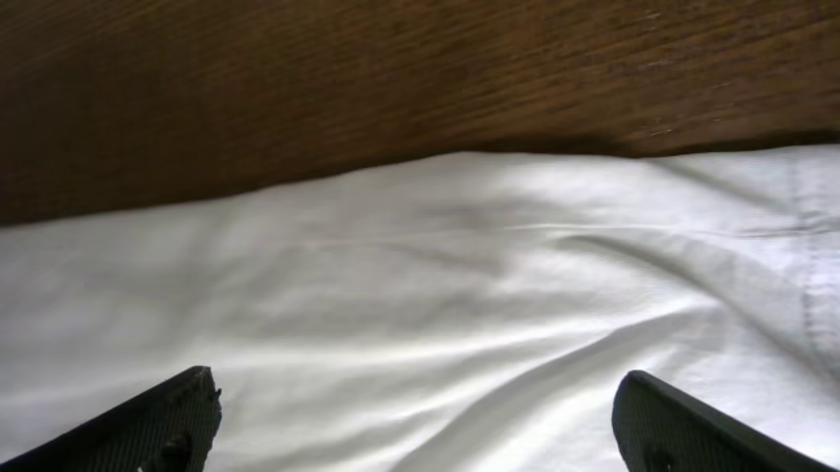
The white cloth at pixel 421,306: still ahead of the fingertips after they advance 4 cm in the direction they face? Write 1 for yes and 0 for no. -> 1
The white cloth at pixel 421,306, left or right of the fingertips, and how much in cm? Number only. Count right as positive. -> 0.2
